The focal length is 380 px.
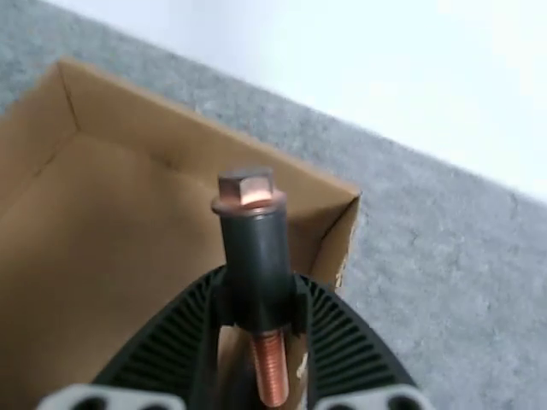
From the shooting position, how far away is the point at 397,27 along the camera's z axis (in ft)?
0.681

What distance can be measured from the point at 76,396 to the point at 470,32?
22.2cm

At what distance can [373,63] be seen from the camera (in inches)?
9.01

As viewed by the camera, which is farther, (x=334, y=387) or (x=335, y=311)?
(x=335, y=311)

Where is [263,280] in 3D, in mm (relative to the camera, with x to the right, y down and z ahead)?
(-5, 21, 106)

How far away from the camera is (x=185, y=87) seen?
0.842 feet

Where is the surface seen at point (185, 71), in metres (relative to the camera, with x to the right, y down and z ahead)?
(-0.067, -0.092, 0.264)

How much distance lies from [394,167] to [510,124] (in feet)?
0.237

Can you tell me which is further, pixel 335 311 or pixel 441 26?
pixel 441 26

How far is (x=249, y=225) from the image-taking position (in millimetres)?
99

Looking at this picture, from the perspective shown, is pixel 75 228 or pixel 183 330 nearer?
pixel 183 330

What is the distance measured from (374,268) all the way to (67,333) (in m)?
0.158

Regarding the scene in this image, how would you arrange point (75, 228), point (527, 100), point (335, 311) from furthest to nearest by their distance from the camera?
point (527, 100), point (75, 228), point (335, 311)

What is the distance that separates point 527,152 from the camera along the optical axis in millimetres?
248

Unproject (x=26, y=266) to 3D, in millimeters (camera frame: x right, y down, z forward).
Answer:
(-121, 29, 181)

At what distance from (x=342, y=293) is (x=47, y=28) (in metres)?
0.256

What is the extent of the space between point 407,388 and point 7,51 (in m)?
0.289

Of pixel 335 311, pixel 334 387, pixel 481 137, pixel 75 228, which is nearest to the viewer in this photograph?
pixel 334 387

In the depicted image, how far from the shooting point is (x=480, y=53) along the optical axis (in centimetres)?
20.5

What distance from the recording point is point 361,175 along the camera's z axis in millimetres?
253

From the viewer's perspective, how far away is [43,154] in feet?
0.649

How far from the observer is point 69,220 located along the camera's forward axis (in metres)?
0.196

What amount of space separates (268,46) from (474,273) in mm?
188
